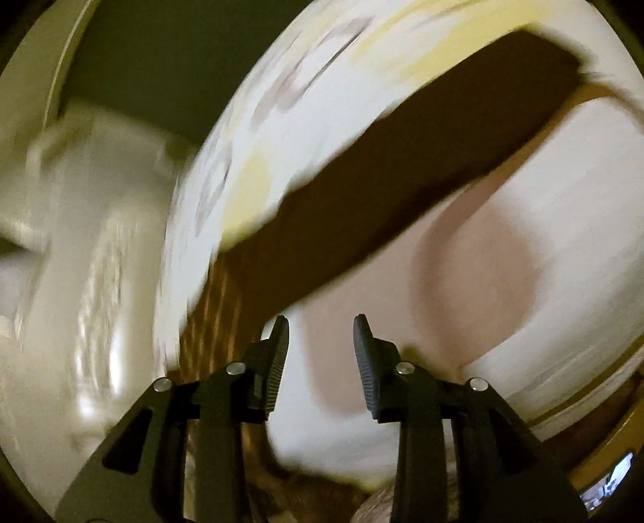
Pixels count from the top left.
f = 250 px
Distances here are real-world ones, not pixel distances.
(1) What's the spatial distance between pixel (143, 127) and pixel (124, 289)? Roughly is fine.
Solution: 210 cm
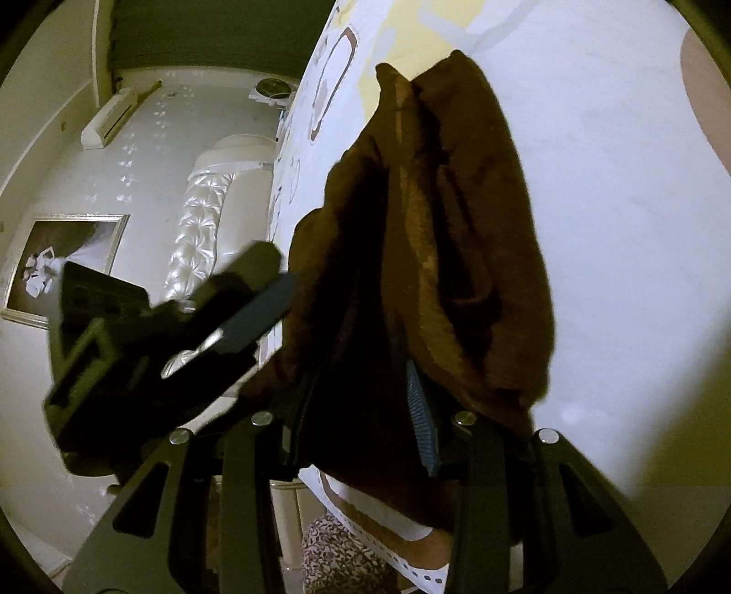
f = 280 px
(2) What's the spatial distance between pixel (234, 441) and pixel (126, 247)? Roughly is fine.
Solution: 186 cm
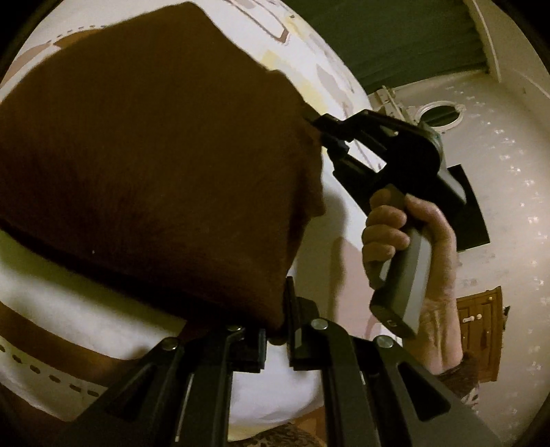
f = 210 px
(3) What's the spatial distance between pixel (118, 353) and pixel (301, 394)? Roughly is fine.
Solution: 15 cm
